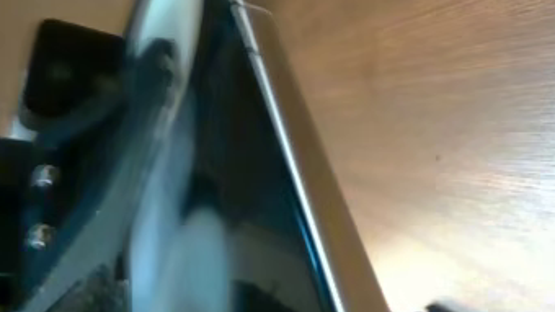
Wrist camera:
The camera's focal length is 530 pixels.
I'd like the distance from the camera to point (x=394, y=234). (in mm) About 536 mm from the camera.
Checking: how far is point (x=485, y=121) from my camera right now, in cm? About 31 cm from the camera.
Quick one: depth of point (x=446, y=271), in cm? That's 47 cm.
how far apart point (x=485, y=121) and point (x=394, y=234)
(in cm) It's about 25 cm.
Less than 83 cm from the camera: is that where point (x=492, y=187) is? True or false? True
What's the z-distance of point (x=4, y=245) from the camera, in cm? It's roughly 16 cm from the lens.
